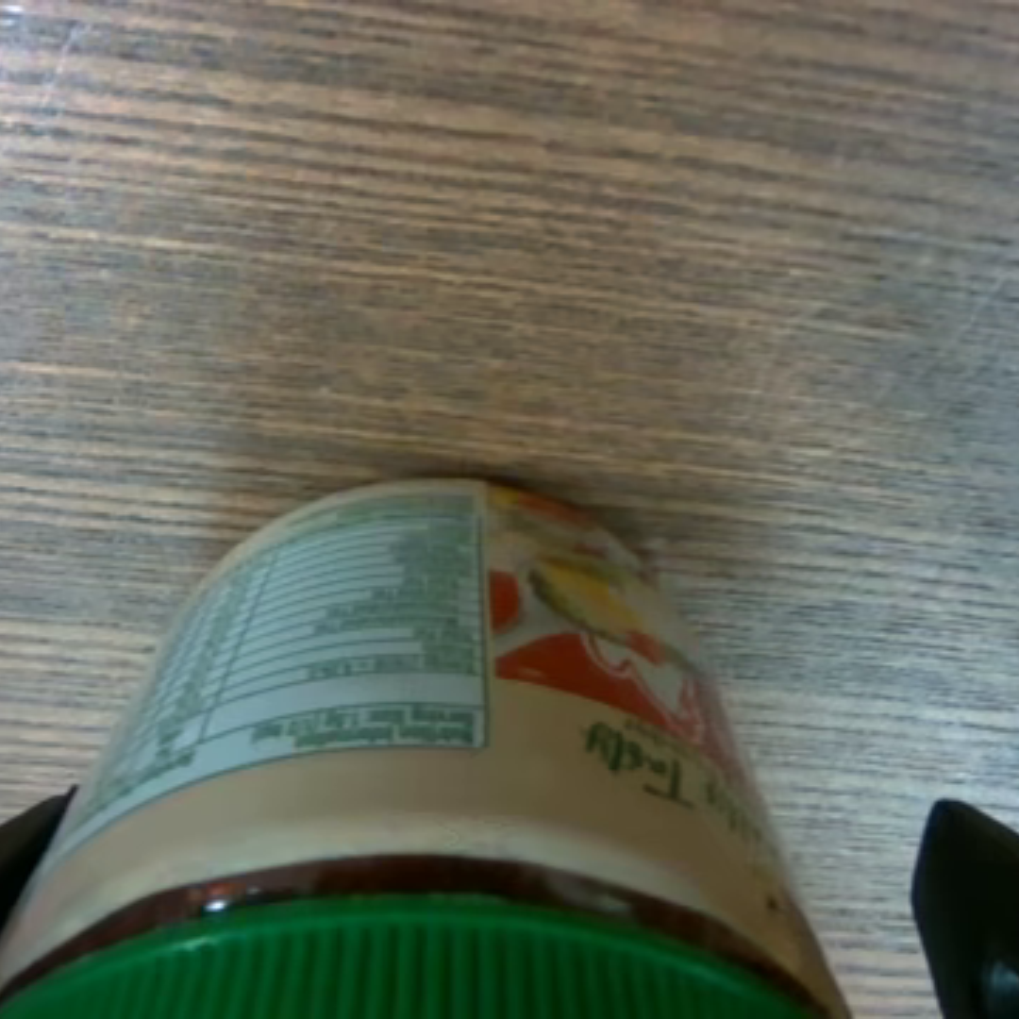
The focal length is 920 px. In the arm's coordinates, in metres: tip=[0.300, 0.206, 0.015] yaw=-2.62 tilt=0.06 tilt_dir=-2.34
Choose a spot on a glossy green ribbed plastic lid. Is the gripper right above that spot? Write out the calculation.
Glossy green ribbed plastic lid: pixel (377, 958)
Where the gripper would land: (497, 691)
Error right in the picture ≈ -0.008 m
Error up in the picture ≈ 0.026 m, ignoring height (the point only appears below the landing spot because of the viewpoint)
Picture right, in the arm's axes = (cos(yaw), sin(yaw)) = (cos(-2.62), sin(-2.62)) = (-0.867, -0.498)
Picture up, in the arm's axes = (-sin(yaw), cos(yaw)) = (0.498, -0.867)
Move = error right × picture right + error up × picture up = -0.008 × (-0.867, -0.498) + 0.026 × (0.498, -0.867) = (0.020, -0.019) m
Goal = tip + move = (0.300, 0.206) + (0.020, -0.019) = (0.320, 0.187) m
Length of the move = √(0.020² + (-0.019)²) = 0.028 m
Lined up (within 0.02 m)? 0.028 ≥ 0.02, so no
